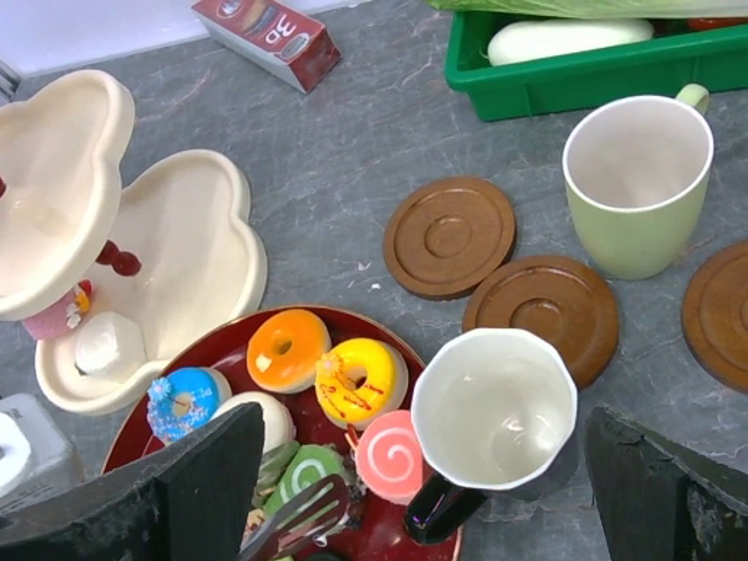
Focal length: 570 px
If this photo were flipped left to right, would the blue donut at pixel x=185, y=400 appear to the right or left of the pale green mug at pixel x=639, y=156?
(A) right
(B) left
A
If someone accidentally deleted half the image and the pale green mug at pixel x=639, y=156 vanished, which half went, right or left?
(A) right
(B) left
A
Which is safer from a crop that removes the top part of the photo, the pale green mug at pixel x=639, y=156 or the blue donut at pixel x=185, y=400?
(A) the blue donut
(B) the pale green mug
A
